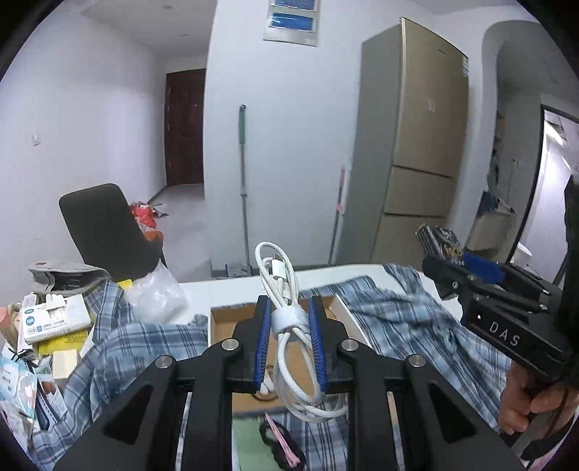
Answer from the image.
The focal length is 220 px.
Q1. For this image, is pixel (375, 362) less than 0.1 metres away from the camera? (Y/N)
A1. Y.

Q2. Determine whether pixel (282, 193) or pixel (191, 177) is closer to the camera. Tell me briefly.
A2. Pixel (282, 193), I think.

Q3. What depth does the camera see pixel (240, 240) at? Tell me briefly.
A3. Approximately 1.50 metres.

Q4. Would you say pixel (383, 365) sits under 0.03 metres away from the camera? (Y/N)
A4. N.

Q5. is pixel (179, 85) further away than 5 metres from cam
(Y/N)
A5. N.

